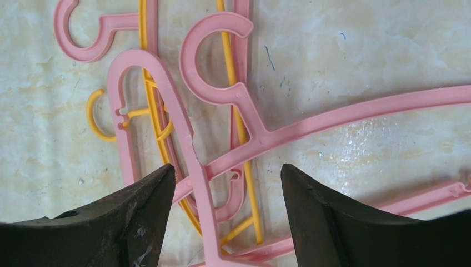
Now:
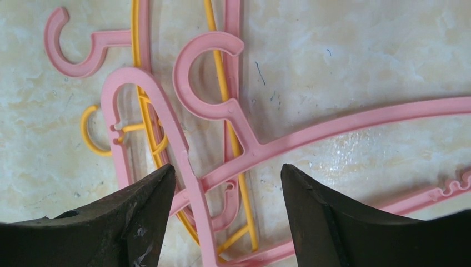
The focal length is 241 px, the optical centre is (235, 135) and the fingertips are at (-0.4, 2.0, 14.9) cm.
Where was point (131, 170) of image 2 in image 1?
[136, 157]
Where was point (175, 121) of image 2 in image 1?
[180, 106]
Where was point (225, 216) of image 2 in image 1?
[230, 206]
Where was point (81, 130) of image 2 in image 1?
[87, 116]
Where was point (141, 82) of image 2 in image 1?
[147, 65]
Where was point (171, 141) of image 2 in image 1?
[176, 127]
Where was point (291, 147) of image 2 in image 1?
[300, 134]
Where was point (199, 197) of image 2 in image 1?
[203, 185]
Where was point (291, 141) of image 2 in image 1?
[301, 128]
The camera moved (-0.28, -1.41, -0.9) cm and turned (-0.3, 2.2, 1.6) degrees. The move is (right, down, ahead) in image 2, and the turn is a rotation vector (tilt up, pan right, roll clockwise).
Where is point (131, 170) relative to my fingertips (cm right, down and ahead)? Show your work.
Same point in image 1: (136, 157)
Lens distortion: small
Corrected for the turn = (136, 157) rotated by (0.3, -2.2, -1.6) degrees = (126, 159)
Disparity in y = 159 - 170 = -11 px
Pixels from centre = 159 - 135 = 24 px
Depth = (focal length * move down - pixels from centre * move ahead) / disparity = (241 * (-1.41) - 24 * (-0.9)) / (-11) = (-339.81 - (-21.6)) / (-11) = -318.21 / (-11) = 28.9 cm
Right of the camera = (x - centre x) * depth / focal length = (131 - 235) * 28.9 / 241 = -12.5 cm
Down from the camera = (y - centre y) * depth / focal length = (170 - 135) * 28.9 / 241 = 4.2 cm
From the fingertips = (right, down, depth) - fingertips = (-12.5, 4.2, 28.9) - (-0.4, 2.0, 14.9) = (-12.1, 2.2, 14.0) cm
Is that point where the fingertips would close? no
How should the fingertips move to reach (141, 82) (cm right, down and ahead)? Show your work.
Same point in image 1: (147, 65)
Lens distortion: small
Corrected for the turn = (147, 65) rotated by (0.3, -2.2, -1.6) degrees = (134, 65)
Disparity in y = 65 - 82 = -17 px
Pixels from centre = 65 - 135 = -70 px
Depth = (focal length * move down - pixels from centre * move ahead) / disparity = (241 * (-1.41) - (-70) * (-0.9)) / (-17) = (-339.81 - 63) / (-17) = -402.81 / (-17) = 23.7 cm
Right of the camera = (x - centre x) * depth / focal length = (141 - 235) * 23.7 / 241 = -9.2 cm
Down from the camera = (y - centre y) * depth / focal length = (82 - 135) * 23.7 / 241 = -5.2 cm
From the fingertips = (right, down, depth) - fingertips = (-9.2, -5.2, 23.7) - (-0.4, 2.0, 14.9) = (-8.8, -7.2, 8.8) cm
Is that point where the fingertips would close? no
